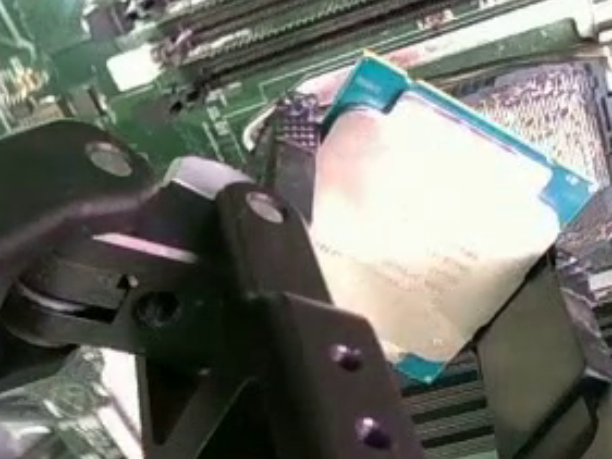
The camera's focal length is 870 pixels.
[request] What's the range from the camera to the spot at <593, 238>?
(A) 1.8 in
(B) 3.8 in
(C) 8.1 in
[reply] (C)
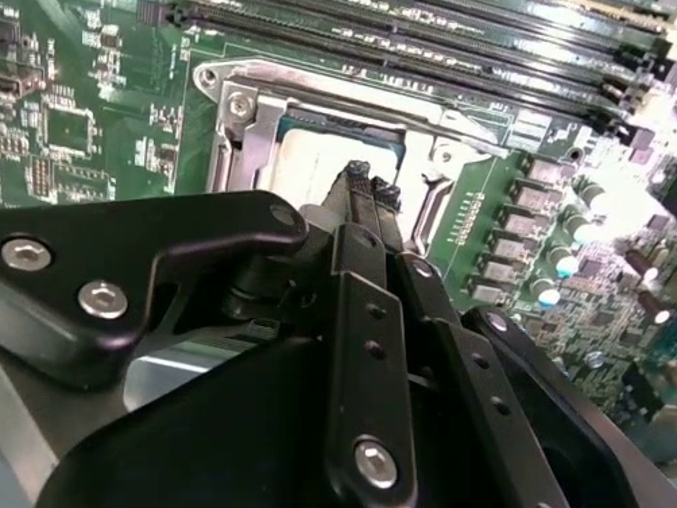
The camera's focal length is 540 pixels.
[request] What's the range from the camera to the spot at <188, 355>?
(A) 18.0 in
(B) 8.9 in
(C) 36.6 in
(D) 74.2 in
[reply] (B)
